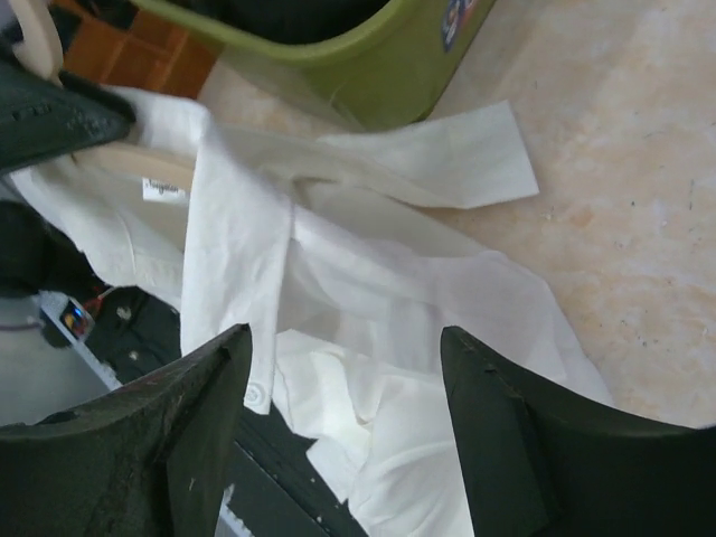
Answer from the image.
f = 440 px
Operator: What's the sideways correction so the jaws line up with the cloth at (x=299, y=239)? A rough figure will do.
Robot: 21 millimetres to the left.
Operator: How far away along the pointing direction is the cloth at (x=299, y=239) from the gripper fingertips? A rough figure will do.
Robot: 52 millimetres.
